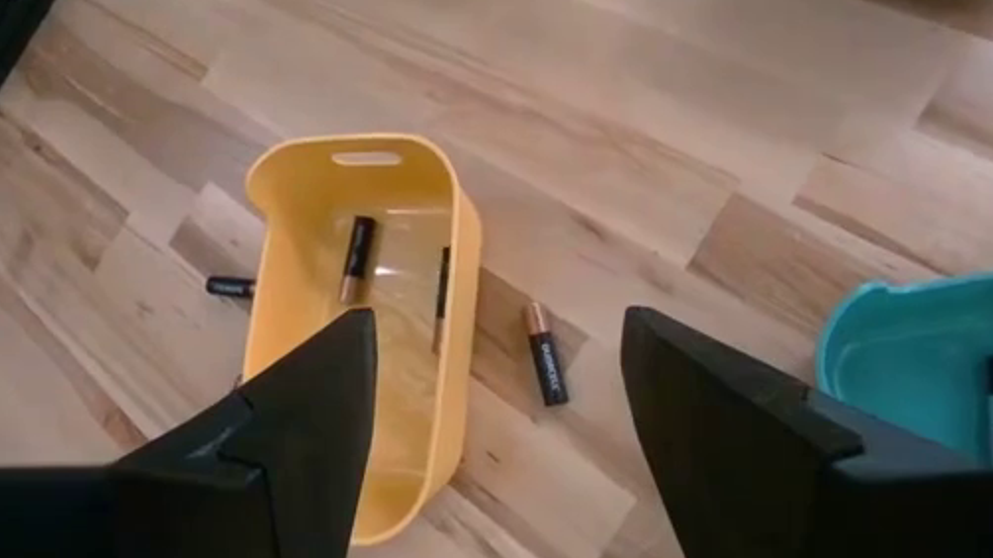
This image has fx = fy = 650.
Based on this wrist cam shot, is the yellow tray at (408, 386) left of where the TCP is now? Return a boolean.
true
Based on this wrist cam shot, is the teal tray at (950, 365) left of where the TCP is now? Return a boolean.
false
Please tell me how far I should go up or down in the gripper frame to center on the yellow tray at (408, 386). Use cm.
It's 11.7 cm down in the gripper's frame.
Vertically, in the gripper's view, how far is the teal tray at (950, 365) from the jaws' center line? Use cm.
6.7 cm down in the tool frame.
